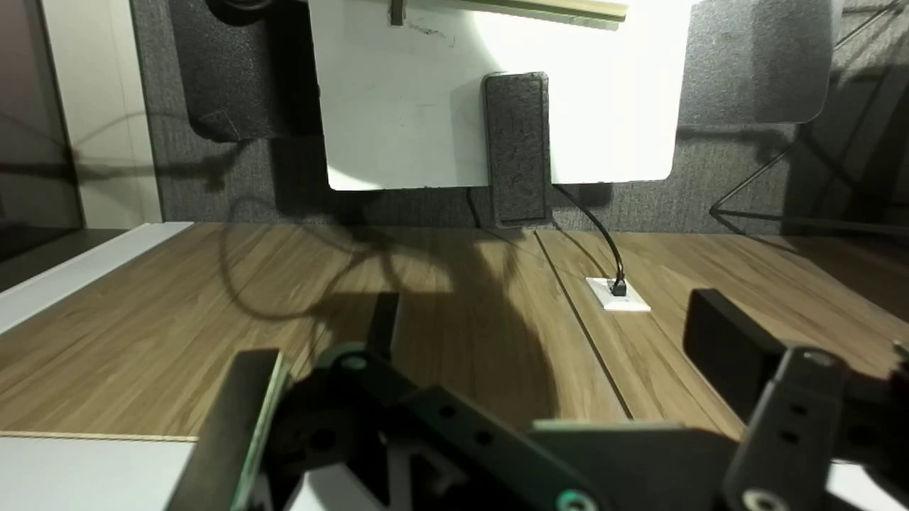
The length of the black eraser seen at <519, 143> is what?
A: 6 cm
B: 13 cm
B: 13 cm
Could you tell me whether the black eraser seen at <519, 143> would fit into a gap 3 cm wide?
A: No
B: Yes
A: No
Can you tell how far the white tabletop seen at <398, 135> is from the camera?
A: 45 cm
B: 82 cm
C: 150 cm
A: 45 cm
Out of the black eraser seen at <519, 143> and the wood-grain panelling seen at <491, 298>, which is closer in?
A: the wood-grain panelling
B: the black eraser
B: the black eraser
